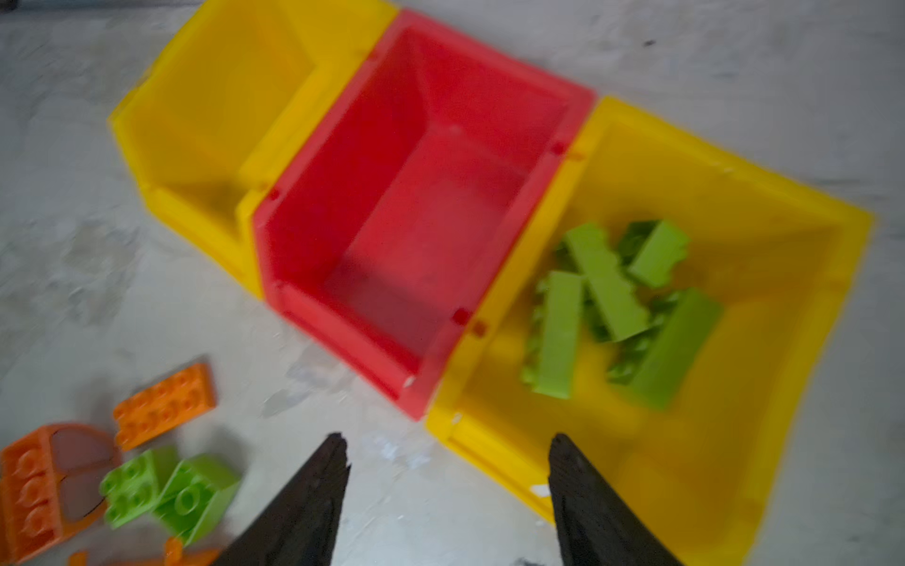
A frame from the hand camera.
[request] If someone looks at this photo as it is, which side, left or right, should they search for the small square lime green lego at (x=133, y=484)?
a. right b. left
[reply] b
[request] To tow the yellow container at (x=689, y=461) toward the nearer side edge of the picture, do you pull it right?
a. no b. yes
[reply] b
